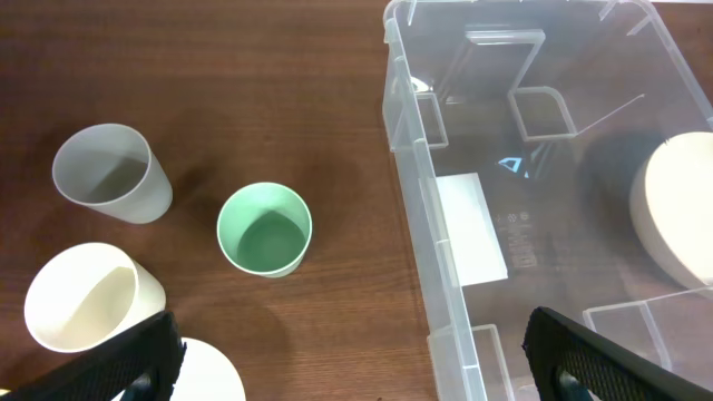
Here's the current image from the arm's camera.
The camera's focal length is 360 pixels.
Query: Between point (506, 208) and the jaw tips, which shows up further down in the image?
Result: In the image, the jaw tips appear further down.
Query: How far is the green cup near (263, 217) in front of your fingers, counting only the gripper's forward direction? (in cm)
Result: Around 24.5 cm to go.
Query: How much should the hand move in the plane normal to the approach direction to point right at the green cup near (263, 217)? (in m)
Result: It's 0.093 m left and 0.100 m down.
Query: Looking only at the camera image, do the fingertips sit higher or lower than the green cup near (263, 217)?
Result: The fingertips are lower in the camera image.
